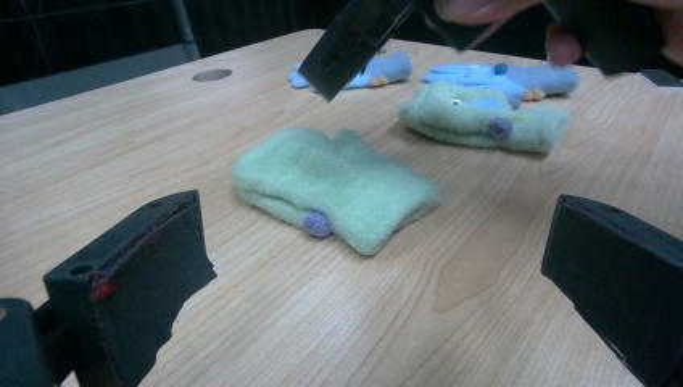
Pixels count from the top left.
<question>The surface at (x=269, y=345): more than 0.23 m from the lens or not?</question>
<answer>no</answer>
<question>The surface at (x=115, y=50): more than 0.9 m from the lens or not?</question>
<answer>yes</answer>
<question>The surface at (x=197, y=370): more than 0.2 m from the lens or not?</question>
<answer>no</answer>
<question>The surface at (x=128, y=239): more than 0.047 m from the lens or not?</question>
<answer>yes</answer>
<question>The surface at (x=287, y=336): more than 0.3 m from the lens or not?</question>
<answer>no</answer>
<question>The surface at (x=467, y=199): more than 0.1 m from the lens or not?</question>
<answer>yes</answer>
